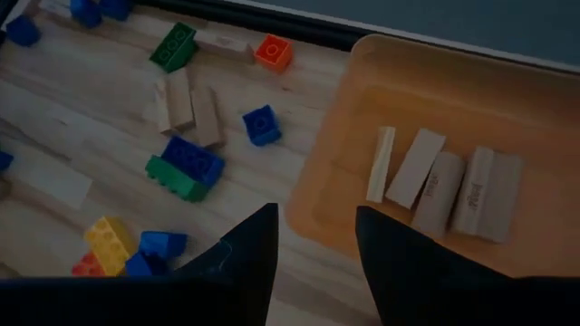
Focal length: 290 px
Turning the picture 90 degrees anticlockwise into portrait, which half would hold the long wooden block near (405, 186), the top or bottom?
top

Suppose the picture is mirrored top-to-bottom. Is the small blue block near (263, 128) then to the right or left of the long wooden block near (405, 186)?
left

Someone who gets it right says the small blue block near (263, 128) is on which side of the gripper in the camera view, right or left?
left

